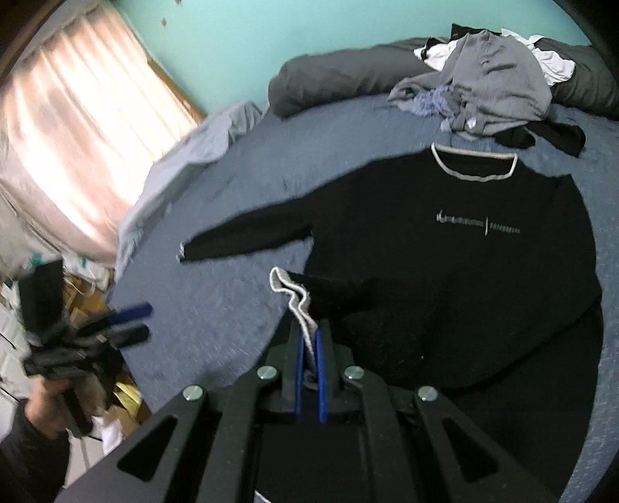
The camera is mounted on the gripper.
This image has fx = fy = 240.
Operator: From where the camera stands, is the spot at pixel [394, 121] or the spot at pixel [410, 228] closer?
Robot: The spot at pixel [410, 228].
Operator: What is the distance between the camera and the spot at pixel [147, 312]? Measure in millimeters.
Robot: 226 millimeters.
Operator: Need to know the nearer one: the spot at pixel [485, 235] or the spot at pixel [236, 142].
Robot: The spot at pixel [485, 235].
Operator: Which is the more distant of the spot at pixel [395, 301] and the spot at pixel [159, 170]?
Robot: The spot at pixel [159, 170].
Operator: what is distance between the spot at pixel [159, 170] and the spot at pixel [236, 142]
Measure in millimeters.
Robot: 496 millimeters.
